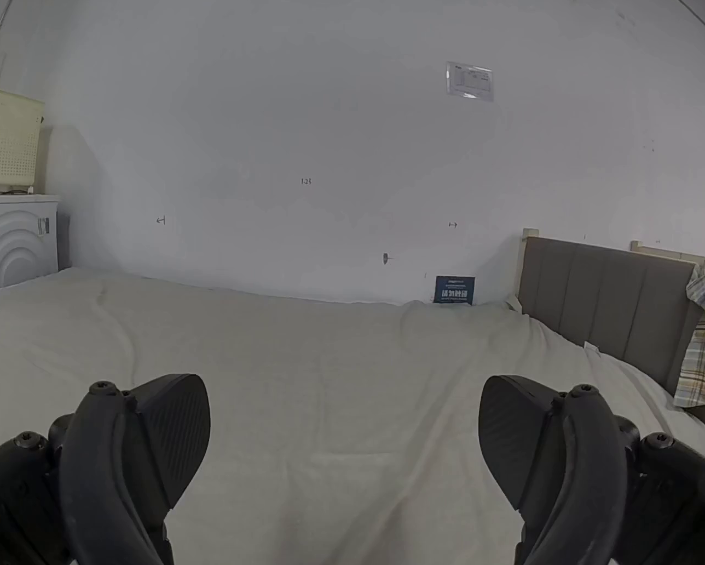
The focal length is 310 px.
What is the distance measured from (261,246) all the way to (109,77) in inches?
48.58

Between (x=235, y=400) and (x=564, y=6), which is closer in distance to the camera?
(x=235, y=400)

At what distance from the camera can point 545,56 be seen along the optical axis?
1058mm

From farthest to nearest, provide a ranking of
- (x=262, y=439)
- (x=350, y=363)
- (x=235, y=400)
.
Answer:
(x=350, y=363)
(x=235, y=400)
(x=262, y=439)

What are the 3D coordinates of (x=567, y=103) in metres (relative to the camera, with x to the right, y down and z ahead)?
(1.077, -0.824, 1.116)

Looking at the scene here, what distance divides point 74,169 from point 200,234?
87.4cm

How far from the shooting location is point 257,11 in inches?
38.63

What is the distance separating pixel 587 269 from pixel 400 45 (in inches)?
44.45

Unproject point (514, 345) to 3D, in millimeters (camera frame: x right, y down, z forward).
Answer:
(448, 187, 789)

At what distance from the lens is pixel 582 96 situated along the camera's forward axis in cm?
110.6

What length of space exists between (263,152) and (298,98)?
0.266 metres

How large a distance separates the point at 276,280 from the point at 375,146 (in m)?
0.671

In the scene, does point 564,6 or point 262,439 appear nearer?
point 262,439

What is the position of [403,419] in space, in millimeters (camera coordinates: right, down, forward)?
(88, 241, 514)

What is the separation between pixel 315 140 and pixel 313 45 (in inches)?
17.16

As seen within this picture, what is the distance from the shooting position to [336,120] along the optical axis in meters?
1.120

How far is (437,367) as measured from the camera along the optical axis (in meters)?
0.696

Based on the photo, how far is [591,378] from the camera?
56.8cm

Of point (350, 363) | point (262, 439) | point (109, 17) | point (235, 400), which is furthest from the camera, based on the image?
point (109, 17)

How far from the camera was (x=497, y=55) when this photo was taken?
3.483 ft

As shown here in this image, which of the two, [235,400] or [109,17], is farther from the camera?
[109,17]

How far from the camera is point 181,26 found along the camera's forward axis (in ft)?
3.190

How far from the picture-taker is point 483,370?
2.200 ft
